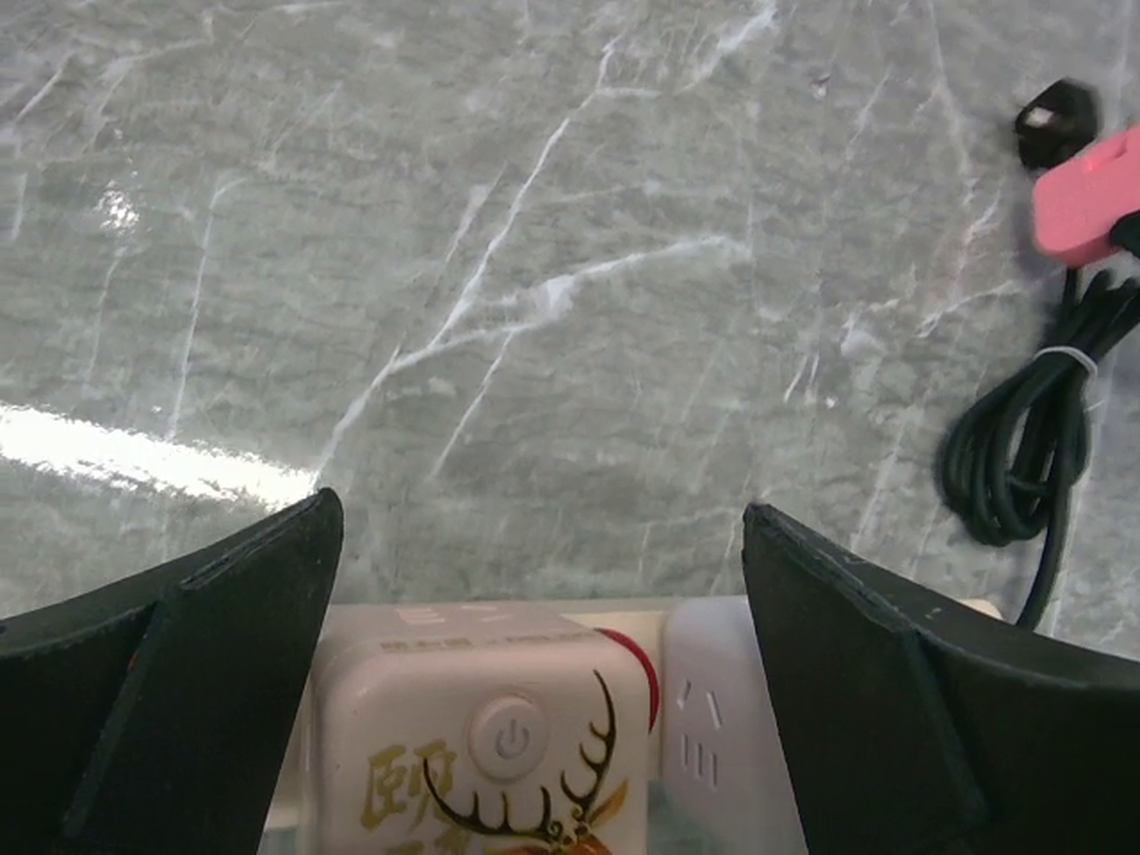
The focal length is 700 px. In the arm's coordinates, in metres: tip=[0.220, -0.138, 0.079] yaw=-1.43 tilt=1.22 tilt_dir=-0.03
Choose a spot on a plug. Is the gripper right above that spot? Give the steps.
Plug: pixel (1058, 123)
Going straight down, the gripper lands at: (451, 554)
Gap right in the picture ≈ 0.296 m
Gap up in the picture ≈ 0.235 m
Picture right, in the arm's axes = (cos(yaw), sin(yaw)) = (cos(-1.43), sin(-1.43)) = (0.140, -0.990)
Picture up, in the arm's axes = (-sin(yaw), cos(yaw)) = (0.990, 0.140)
Move = gap right × picture right + gap up × picture up = 0.296 × (0.140, -0.990) + 0.235 × (0.990, 0.140) = (0.274, -0.260) m
Goal = tip + move = (0.220, -0.138) + (0.274, -0.260) = (0.494, -0.398) m
Distance to move = √(0.274² + (-0.260)²) = 0.378 m
Lined up (within 0.02 m)? 0.378 ≥ 0.02, so no
